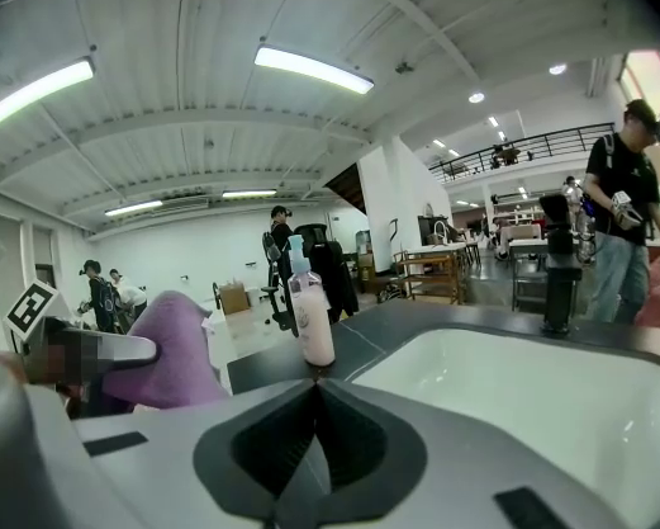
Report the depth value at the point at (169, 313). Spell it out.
seventeen centimetres
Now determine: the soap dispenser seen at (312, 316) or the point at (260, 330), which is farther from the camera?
the point at (260, 330)
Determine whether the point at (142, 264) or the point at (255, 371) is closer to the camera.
the point at (255, 371)
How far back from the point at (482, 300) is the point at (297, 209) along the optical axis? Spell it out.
two hundred eighty-two centimetres
